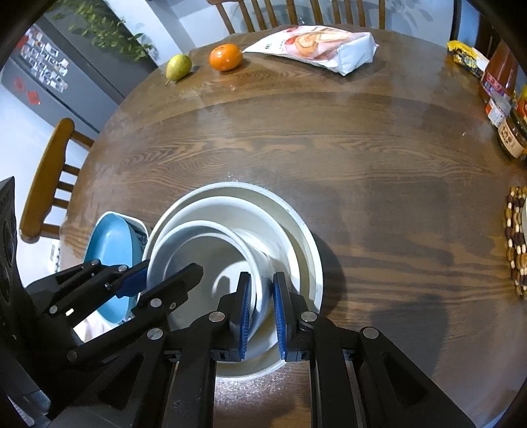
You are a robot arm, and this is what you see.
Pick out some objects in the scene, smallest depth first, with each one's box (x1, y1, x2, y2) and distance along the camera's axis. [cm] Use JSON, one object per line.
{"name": "blue plastic bowl", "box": [84, 213, 142, 324], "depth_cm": 23.1}
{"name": "orange fruit", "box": [209, 43, 242, 71], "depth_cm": 25.8}
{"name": "green pear", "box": [166, 54, 192, 84], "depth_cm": 30.0}

